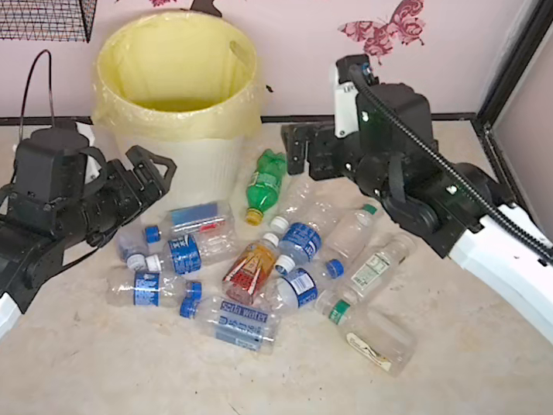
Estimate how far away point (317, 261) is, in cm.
99.6
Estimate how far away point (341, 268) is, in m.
0.963
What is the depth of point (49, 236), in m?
0.530
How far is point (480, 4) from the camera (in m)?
1.103
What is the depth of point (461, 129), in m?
1.223
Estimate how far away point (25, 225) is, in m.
0.536
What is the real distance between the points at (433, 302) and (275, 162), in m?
0.377
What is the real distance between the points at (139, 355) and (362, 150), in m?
0.524
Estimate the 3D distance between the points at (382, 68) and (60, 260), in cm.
89.8
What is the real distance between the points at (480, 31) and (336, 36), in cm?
29.7
